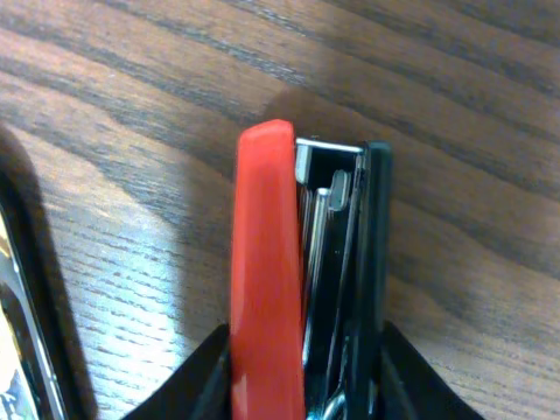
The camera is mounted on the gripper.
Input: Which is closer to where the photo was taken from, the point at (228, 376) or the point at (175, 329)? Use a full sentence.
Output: Looking at the point at (228, 376) and the point at (175, 329), what sits nearer the lens is the point at (228, 376).
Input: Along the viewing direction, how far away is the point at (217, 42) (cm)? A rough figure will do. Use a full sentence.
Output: The distance between the lens and the point at (217, 42) is 9 cm.
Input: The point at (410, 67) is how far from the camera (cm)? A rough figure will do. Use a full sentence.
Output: The depth of the point at (410, 67) is 9 cm.
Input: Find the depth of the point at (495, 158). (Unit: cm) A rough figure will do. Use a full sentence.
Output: In this image, the depth of the point at (495, 158) is roughly 9 cm.
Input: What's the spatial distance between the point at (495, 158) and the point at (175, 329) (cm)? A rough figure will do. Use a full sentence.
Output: The Euclidean distance from the point at (495, 158) to the point at (175, 329) measures 9 cm.
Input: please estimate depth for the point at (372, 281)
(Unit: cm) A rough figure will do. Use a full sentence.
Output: From the look of it, the point at (372, 281) is 8 cm from the camera.
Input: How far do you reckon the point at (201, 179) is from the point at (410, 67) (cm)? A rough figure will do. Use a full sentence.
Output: As the crow flies, the point at (201, 179) to the point at (410, 67) is 6 cm.
